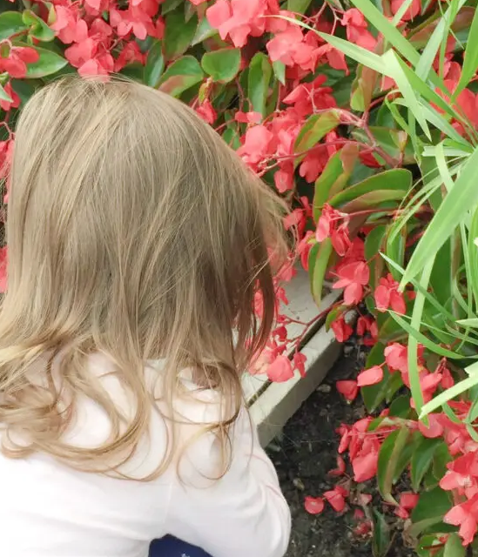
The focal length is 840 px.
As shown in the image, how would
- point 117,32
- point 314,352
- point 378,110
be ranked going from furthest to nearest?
point 314,352, point 117,32, point 378,110

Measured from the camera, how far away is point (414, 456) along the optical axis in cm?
97

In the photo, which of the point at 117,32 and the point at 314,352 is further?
the point at 314,352

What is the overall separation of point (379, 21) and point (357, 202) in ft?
1.06

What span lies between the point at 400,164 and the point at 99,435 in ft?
1.45

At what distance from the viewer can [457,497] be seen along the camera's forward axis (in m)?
0.86

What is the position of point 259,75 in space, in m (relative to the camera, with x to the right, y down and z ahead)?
(0.03, -0.25, 1.06)

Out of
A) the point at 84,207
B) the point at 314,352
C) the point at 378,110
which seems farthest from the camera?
the point at 314,352

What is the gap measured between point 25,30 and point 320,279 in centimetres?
57

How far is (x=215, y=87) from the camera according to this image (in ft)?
3.68

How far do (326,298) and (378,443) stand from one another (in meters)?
0.39

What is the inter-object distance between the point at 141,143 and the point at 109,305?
148mm

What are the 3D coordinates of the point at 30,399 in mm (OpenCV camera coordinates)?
(-180, 104, 724)

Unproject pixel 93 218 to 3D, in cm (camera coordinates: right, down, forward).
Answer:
(-13, -5, 74)

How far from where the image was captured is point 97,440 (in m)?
0.72

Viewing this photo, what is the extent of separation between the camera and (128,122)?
29.1 inches

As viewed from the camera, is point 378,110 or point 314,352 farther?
point 314,352

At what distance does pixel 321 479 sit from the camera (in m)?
1.39

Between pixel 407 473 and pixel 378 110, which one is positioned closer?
pixel 378 110

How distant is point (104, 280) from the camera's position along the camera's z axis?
758 mm

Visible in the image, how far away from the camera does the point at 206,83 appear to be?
3.57ft

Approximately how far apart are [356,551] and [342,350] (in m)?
0.34

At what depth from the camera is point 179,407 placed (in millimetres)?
761
